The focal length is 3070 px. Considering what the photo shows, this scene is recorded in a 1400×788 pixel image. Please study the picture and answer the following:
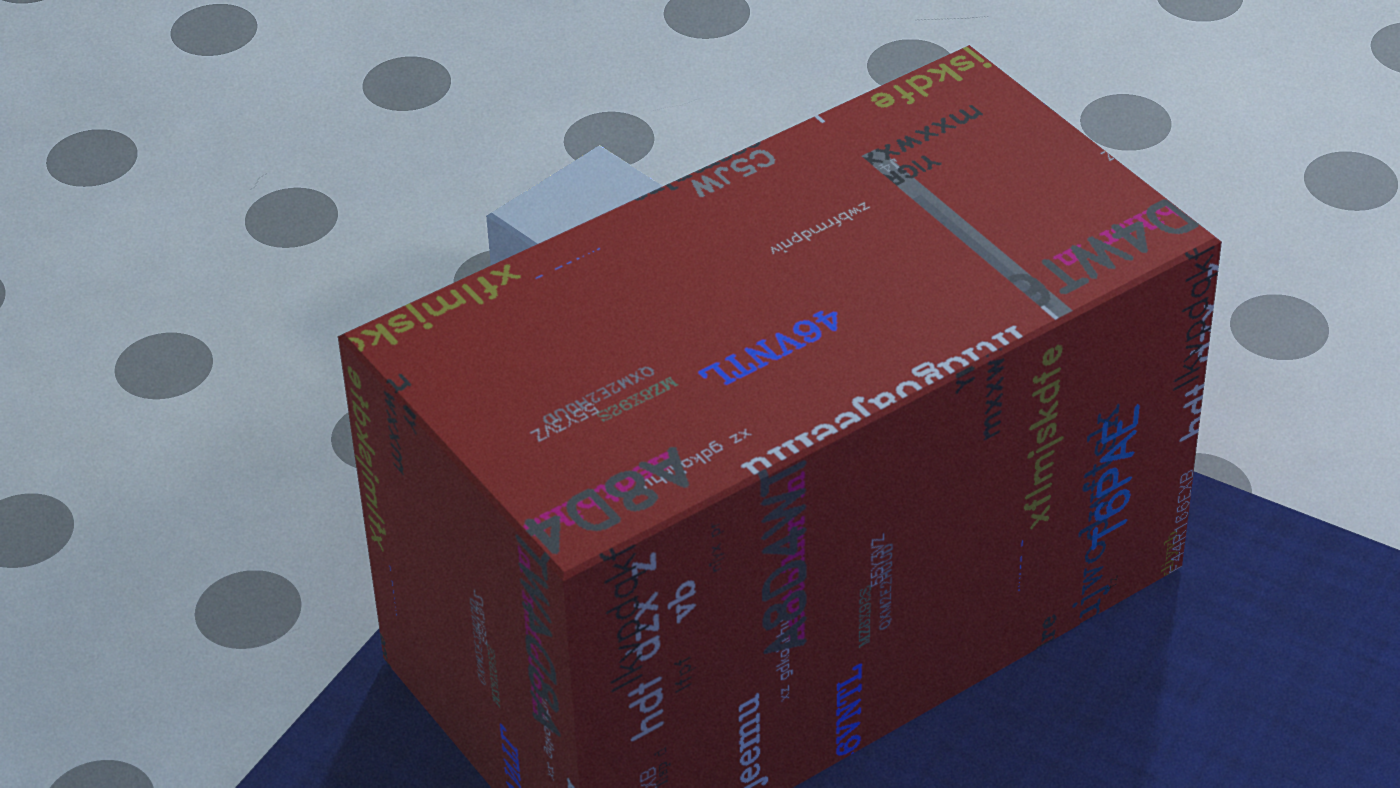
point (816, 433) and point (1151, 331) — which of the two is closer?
point (816, 433)

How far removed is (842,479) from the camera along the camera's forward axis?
0.47m

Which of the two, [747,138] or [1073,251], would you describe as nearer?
[1073,251]

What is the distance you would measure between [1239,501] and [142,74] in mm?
259

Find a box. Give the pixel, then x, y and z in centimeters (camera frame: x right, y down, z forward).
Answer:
(784, 443), at (1.3, 0.7, 46.3)

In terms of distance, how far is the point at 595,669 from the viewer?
46.2cm

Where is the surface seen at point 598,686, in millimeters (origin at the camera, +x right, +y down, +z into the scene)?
(-15, 44, 465)

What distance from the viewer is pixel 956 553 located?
502 mm

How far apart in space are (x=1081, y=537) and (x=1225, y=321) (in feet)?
0.31

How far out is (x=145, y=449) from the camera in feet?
1.91

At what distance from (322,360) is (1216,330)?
174mm

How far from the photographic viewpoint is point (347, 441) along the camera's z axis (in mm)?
581

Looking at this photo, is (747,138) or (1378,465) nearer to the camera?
(1378,465)

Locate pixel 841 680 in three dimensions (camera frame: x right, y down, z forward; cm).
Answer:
(2.3, 4.7, 50.4)

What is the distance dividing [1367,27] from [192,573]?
0.934 feet

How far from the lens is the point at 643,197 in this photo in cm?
50.6

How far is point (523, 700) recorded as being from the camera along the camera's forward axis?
0.48 m

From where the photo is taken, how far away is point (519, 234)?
0.57 m
